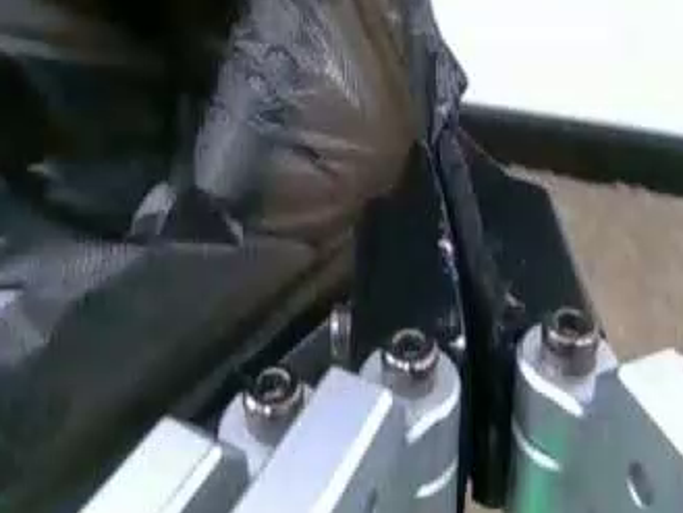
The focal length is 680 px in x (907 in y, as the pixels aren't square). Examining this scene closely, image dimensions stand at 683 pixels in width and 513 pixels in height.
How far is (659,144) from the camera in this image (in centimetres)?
56.5

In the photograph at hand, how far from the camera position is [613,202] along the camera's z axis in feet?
1.956

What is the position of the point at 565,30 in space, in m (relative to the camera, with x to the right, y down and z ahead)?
(0.177, -0.134, 0.519)

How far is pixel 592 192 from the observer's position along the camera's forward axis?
602mm

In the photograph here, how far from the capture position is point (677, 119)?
0.547 metres

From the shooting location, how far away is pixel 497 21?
0.529m

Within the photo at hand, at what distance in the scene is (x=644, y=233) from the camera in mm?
581

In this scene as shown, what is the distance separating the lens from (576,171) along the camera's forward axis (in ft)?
1.986

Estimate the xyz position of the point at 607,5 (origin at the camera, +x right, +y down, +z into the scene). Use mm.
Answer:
(202, -143, 495)

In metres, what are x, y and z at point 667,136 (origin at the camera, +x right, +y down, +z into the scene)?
(0.278, -0.077, 0.562)

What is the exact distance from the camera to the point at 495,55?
55.2 centimetres

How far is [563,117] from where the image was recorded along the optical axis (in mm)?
577
